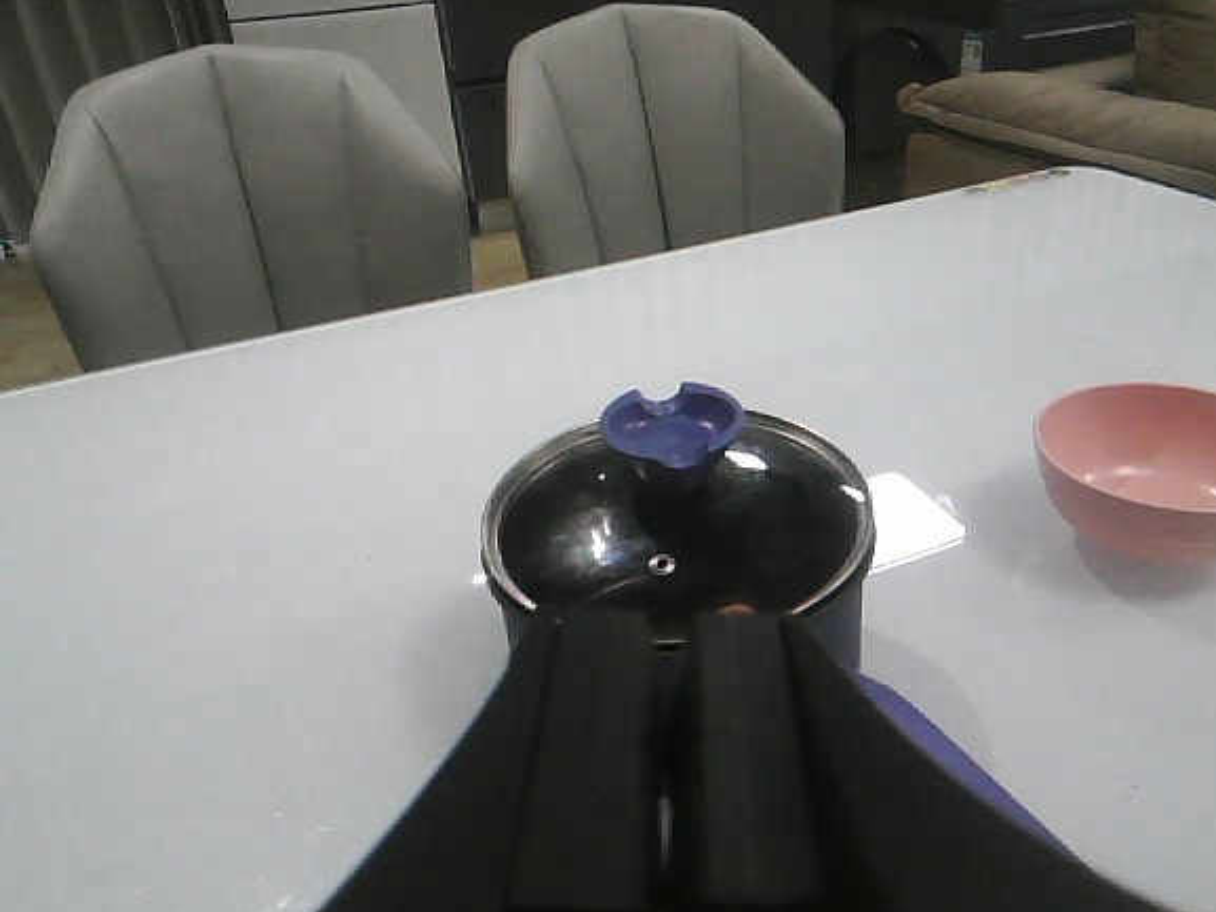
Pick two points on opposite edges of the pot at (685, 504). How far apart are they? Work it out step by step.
Real span ≈ 16.8 cm
Edges: (488, 507), (873, 531)
Span in the image = √((873 - 488)² + (531 - 507)²) = 386 px
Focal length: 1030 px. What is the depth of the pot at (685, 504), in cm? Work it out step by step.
Depth = focal length × real span / span in the image = 1030 × 16.8 / 386 = 44.8 cm
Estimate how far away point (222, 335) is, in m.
1.30
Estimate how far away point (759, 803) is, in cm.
8.1
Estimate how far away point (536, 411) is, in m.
0.74
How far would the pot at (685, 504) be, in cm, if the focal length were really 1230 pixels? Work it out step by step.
Depth = focal length × real span / span in the image = 1230 × 16.8 / 386 = 53.5 cm
